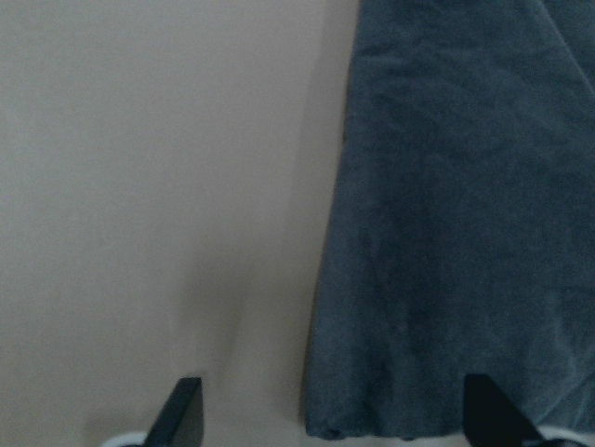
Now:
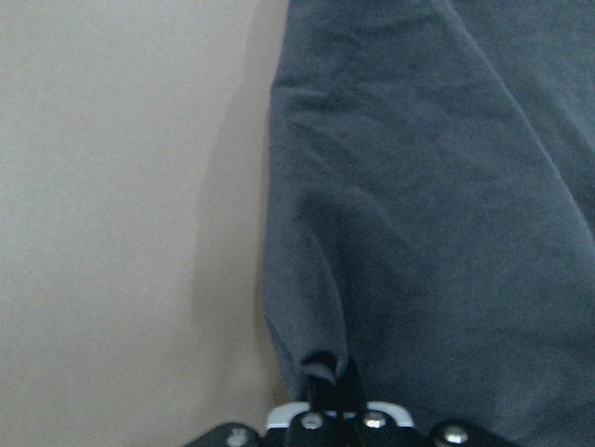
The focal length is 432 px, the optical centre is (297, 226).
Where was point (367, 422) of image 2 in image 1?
out of view
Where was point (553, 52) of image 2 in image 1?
out of view
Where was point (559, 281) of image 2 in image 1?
out of view
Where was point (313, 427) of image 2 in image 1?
out of view
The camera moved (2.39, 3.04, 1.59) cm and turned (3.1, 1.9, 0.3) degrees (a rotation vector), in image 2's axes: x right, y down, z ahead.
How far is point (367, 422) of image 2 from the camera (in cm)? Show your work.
In image 1: out of view, so can't triangulate
Depth by eye ~ 10.7 cm
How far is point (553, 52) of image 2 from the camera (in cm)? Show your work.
In image 1: out of view, so can't triangulate
Depth by eye ~ 23.5 cm
